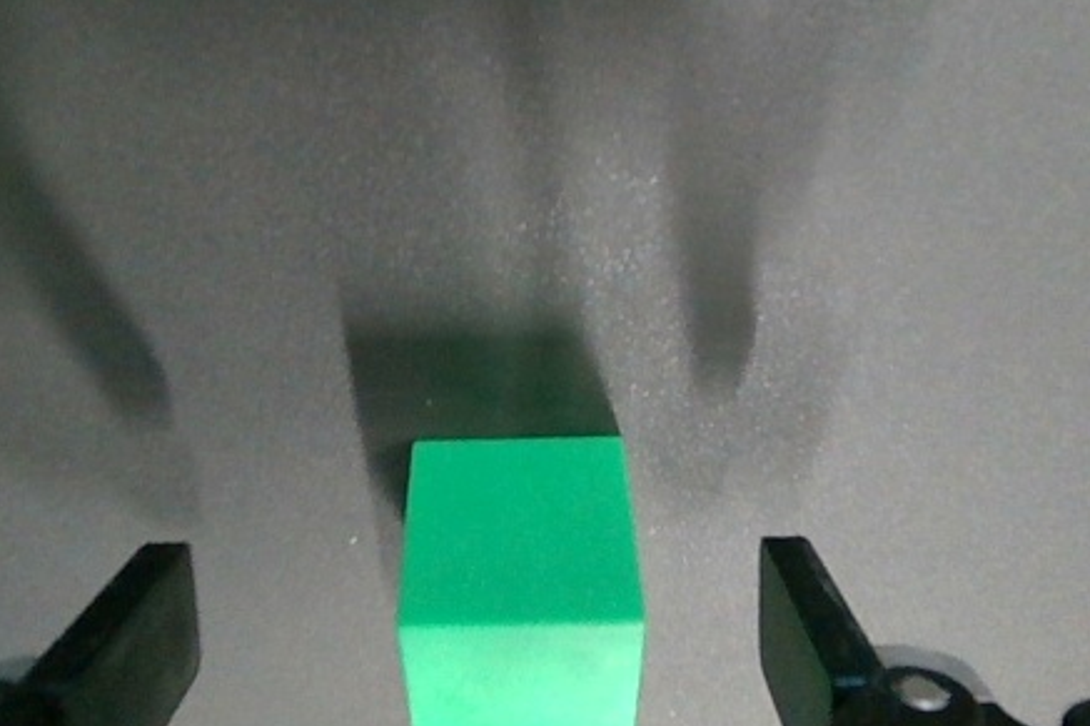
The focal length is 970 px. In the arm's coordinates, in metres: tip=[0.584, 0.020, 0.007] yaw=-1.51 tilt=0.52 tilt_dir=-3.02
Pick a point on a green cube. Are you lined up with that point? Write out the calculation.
Green cube: at (520, 624)
Spot straight below the gripper: (480, 603)
Error right in the picture ≈ 0.007 m
Error up in the picture ≈ 0.026 m, ignoring height (the point only appears below the landing spot because of the viewpoint)
Picture right, in the arm's axes = (cos(yaw), sin(yaw)) = (cos(-1.51), sin(-1.51)) = (0.061, -0.998)
Picture up, in the arm's axes = (-sin(yaw), cos(yaw)) = (0.998, 0.061)
Move = error right × picture right + error up × picture up = 0.007 × (0.061, -0.998) + 0.026 × (0.998, 0.061) = (0.026, -0.005) m
New position = tip + move = (0.584, 0.020) + (0.026, -0.005) = (0.610, 0.015) m
Length of the move = √(0.026² + (-0.005)²) = 0.026 m
Lined up (within 0.02 m)? 0.026 ≥ 0.02, so no
